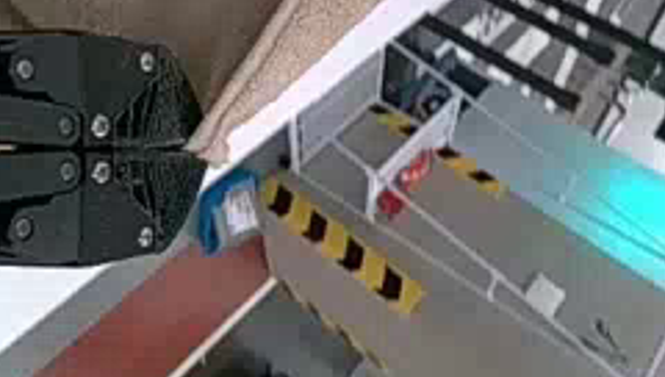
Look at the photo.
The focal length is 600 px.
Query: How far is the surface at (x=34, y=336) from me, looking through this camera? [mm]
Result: I'd say 1992 mm.
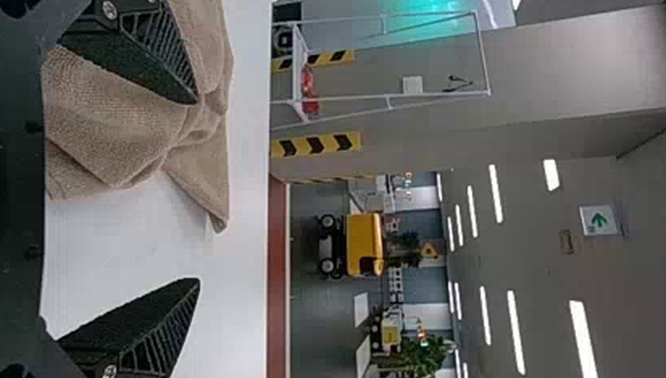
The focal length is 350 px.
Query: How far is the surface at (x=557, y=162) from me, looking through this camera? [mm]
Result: I'd say 3718 mm.
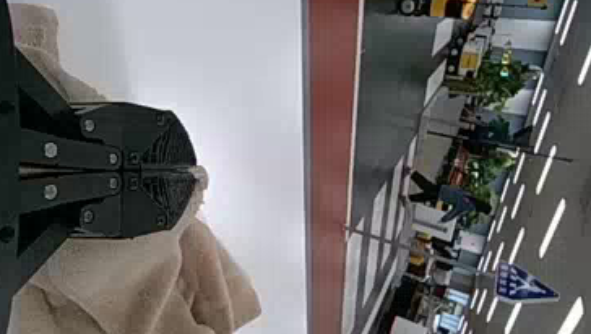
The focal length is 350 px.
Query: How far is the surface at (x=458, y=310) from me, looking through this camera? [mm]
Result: I'd say 10978 mm.
